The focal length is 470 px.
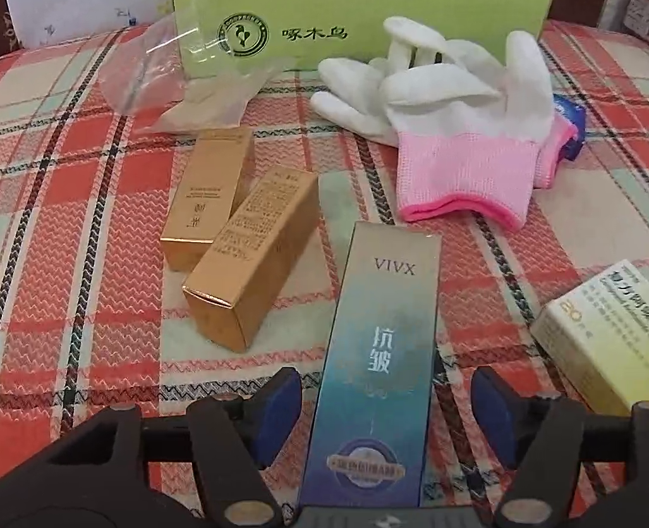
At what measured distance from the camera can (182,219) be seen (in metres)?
0.205

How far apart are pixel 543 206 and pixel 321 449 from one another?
0.193 metres

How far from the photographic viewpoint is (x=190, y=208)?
0.209 m

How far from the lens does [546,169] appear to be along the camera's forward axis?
0.768ft

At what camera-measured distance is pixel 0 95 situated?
12.70 inches

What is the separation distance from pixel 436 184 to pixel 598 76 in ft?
0.903

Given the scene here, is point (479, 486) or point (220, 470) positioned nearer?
point (220, 470)

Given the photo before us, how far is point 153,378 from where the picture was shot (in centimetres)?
18.0

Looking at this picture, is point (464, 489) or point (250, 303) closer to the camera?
point (464, 489)

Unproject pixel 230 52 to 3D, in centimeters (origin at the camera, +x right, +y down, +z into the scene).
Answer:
(-7.0, -14.8, 30.6)

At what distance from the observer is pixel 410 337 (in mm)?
163

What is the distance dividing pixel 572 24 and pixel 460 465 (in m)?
0.528

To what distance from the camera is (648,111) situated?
34.1cm

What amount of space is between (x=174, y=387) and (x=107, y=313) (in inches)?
2.04

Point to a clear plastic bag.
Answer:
(191,87)

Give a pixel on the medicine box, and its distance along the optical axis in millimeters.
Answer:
(646,372), 159 millimeters

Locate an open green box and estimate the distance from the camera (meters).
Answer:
(362, 5), 0.288 meters

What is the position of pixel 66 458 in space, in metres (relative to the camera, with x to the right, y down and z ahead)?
(-0.053, 0.038, 0.078)

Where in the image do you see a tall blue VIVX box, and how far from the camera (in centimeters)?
(384, 340), 16.4 centimeters

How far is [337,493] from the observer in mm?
125

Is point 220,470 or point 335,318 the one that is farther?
point 335,318
